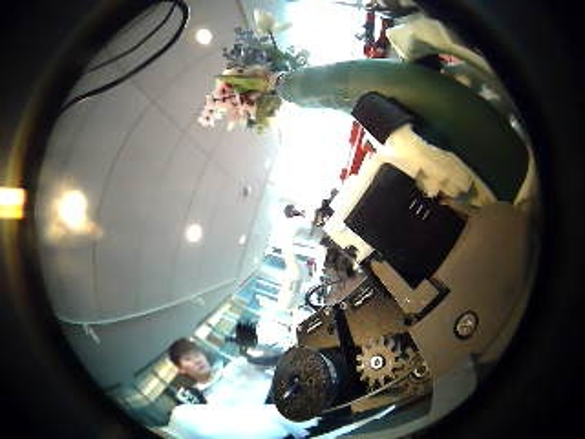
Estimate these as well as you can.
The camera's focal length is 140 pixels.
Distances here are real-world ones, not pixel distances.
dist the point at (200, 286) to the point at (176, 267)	2 feet.
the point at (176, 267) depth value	5 feet.
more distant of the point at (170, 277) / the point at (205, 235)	The point at (205, 235).
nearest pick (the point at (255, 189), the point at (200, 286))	The point at (200, 286).
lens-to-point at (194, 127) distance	4 feet.
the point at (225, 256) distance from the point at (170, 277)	4 feet.
